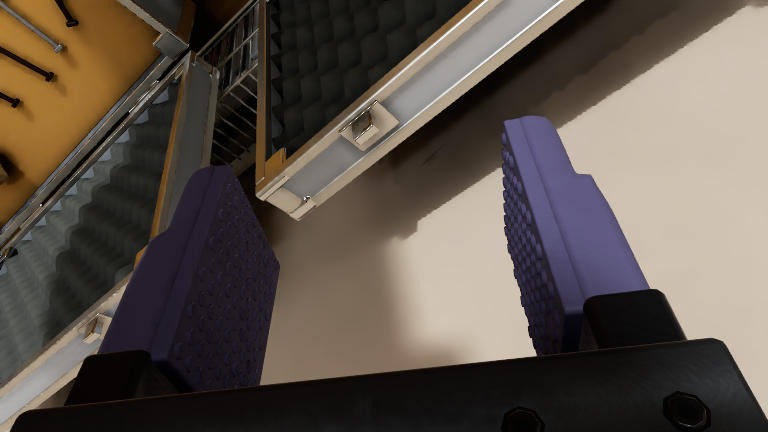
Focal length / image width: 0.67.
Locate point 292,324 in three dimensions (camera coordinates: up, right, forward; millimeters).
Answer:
(-94, -79, 450)

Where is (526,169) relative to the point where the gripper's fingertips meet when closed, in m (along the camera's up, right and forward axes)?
(0.005, 0.029, -0.030)

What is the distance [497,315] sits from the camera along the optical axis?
12.74 inches

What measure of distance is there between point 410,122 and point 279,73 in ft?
0.628

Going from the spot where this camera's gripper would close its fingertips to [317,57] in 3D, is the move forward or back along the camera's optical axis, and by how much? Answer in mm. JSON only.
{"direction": "forward", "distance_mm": 270}

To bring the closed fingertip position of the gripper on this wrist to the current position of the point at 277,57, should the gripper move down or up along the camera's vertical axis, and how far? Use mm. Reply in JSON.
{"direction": "up", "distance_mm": 138}

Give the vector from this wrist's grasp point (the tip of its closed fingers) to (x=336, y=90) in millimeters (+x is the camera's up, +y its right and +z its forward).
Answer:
(86, -32, 238)

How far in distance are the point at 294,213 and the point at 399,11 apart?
15.7 centimetres

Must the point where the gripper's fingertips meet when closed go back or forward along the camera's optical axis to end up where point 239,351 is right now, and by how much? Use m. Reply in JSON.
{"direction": "back", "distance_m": 0.019}

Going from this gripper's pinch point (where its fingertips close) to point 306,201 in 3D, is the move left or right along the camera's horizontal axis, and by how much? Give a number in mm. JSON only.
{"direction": "left", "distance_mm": 51}

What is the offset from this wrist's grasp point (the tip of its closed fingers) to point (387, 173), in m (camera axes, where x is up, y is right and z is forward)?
(0.035, 0.005, 0.336)

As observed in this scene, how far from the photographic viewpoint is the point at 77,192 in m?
0.678

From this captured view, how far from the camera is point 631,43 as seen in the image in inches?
14.19

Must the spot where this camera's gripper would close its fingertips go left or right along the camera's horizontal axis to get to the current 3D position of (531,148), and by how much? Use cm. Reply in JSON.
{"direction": "right", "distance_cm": 3.1}

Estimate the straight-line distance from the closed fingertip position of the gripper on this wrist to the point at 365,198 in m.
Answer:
0.340

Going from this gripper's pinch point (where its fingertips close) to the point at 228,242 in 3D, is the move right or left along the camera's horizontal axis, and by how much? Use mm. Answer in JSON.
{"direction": "left", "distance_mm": 33}

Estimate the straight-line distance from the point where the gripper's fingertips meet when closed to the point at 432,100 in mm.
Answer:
196

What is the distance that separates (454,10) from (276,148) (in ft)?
0.514

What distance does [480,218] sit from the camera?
0.371 meters

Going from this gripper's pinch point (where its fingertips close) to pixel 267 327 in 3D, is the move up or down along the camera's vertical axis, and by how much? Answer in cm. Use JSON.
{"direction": "down", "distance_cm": 3.2}
